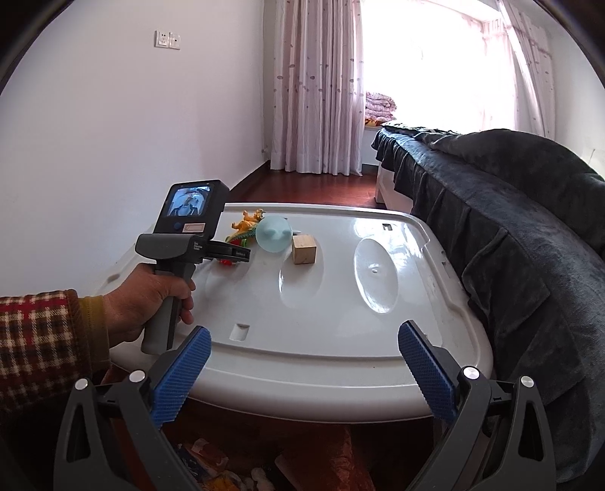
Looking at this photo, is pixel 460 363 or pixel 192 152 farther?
pixel 192 152

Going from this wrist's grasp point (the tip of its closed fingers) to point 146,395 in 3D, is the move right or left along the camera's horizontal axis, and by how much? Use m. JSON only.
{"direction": "left", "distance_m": 0.055}

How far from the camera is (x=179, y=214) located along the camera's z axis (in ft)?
0.800

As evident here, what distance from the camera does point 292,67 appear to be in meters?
1.398

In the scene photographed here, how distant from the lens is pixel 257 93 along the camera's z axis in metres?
1.508

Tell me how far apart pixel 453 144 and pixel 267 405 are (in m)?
0.672

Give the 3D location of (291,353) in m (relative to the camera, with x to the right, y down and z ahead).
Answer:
(-0.015, 0.101, 0.243)

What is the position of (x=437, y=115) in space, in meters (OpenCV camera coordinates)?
(1.408, -1.559, 1.806)

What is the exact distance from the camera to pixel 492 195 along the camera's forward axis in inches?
11.76

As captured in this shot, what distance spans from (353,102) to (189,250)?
195.0 cm

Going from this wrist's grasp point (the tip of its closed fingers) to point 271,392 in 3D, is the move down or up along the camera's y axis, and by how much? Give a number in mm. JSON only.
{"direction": "down", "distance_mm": 93}

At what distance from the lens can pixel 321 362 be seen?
0.778 ft

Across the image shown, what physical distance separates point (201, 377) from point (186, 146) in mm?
1036

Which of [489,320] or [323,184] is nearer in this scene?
[489,320]

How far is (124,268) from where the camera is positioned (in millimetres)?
356

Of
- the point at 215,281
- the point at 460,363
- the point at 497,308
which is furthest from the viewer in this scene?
the point at 215,281

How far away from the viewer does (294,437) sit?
0.805 ft

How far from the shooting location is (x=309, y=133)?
1.747 meters

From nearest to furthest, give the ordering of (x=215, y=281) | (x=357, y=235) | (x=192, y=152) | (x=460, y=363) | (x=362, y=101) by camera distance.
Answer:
(x=460, y=363)
(x=215, y=281)
(x=357, y=235)
(x=192, y=152)
(x=362, y=101)

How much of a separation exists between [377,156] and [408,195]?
54.4 centimetres

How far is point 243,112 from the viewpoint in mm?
1365

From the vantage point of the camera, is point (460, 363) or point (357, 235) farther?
point (357, 235)

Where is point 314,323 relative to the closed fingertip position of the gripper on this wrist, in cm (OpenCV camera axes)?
(1.0, 4.0, 15.4)

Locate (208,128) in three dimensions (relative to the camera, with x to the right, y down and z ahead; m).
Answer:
(-0.514, -0.708, 1.014)

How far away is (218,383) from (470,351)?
0.304 metres

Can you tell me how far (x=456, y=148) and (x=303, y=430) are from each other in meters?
0.675

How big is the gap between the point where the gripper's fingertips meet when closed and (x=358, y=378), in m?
0.137
